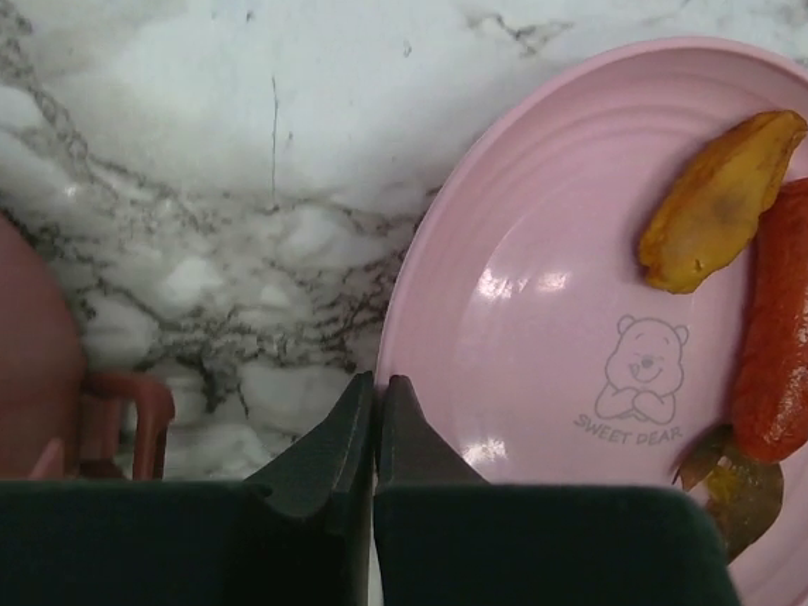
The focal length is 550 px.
- From the camera's perspective, if the gripper moves sideways to knock the yellow wedge at <721, 199> aside, is the gripper side farthest from the yellow wedge at <721, 199> its right or left?
= left
- For a grab at the centre of this view, which way should the robot correct to get the yellow wedge at <721, 199>, right or left?
= right
